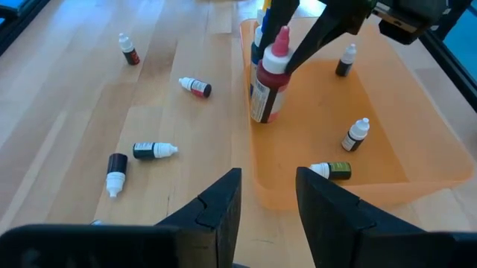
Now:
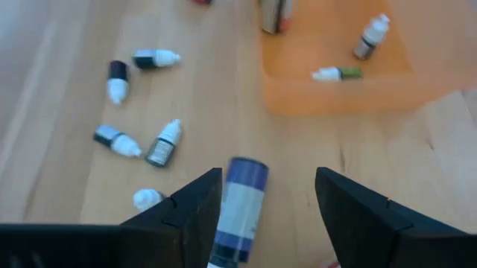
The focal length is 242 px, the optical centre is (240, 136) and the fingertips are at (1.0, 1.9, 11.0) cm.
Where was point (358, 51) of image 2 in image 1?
[344, 143]
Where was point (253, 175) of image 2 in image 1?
out of view
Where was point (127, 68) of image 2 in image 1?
[126, 160]
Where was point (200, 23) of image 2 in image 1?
[199, 115]
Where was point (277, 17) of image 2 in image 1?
[267, 112]
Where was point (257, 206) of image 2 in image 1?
out of view
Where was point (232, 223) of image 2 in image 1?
out of view
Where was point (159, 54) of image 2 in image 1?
[157, 147]
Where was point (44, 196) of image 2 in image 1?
out of view
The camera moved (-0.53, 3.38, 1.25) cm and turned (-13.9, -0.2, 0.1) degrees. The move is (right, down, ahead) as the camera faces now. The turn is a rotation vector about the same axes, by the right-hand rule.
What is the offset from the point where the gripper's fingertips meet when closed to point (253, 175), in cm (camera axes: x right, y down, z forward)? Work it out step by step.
In image 1: out of view, so can't triangulate
Depth ≈ 18.8 cm
Right of the camera = (x - centre x) × depth / focal length = (253 - 240) × 18.8 / 242 = 1.0 cm
Down from the camera = (y - centre y) × depth / focal length = (175 - 136) × 18.8 / 242 = 3.0 cm
From the fingertips = (right, down, depth) - fingertips = (1.0, 3.0, 18.8) - (1.0, 1.9, 11.0) = (0.0, 1.1, 7.8) cm
Between the fingers? no
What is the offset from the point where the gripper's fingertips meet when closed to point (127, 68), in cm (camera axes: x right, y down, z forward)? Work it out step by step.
In image 1: (126, 160)
Lens distortion: small
With the camera's turn undone = (126, 160) rotated by (13.9, 0.2, -0.1) degrees = (126, 101)
Disparity in y = 101 - 68 = 33 px
Pixels from centre = 101 - 136 = -35 px
Depth = (focal length × move down - pixels from centre × move ahead) / disparity = (242 × 3.38 - (-35) × 1.25) / 33 = (817.96 - (-43.75)) / 33 = 861.71 / 33 = 26.1 cm
Right of the camera ≈ -12.4 cm
Down from the camera ≈ -7.4 cm
From the fingertips = (right, down, depth) - fingertips = (-12.4, -7.4, 26.1) - (1.0, 1.9, 11.0) = (-13.4, -9.3, 15.1) cm
Between the fingers? no
